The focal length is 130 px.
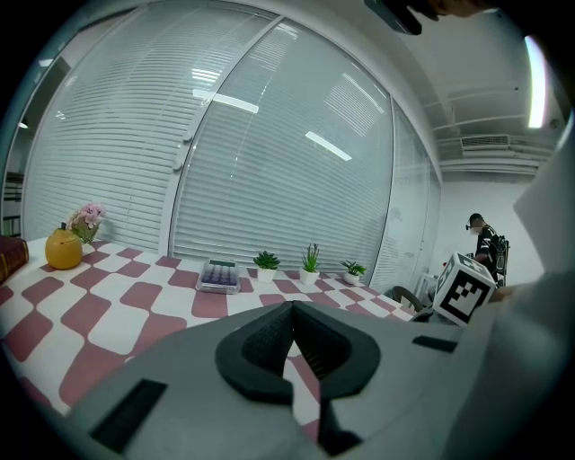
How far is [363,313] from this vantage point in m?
0.29

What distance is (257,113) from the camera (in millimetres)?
407

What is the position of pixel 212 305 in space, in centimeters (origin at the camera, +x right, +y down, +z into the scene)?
(-14.5, 13.8, 21.7)

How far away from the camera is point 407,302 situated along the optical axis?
96.4 cm

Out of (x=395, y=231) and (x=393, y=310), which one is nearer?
(x=393, y=310)

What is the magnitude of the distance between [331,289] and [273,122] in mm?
646

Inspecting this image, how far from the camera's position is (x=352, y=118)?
575 mm

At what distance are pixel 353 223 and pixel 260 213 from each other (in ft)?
1.53

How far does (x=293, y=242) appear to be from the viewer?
0.54 metres

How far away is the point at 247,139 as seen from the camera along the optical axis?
0.41m

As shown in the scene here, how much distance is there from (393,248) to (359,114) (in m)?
0.94

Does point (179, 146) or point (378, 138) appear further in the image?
point (378, 138)

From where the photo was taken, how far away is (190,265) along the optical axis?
0.33 metres

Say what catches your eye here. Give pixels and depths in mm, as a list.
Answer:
- purple box [219,275]: 286 mm

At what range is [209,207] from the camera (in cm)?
40.1

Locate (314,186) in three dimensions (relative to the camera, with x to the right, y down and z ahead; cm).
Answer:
(10.1, -18.7, 53.9)

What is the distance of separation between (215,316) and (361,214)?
0.74 meters

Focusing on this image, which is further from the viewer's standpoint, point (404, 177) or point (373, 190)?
point (404, 177)
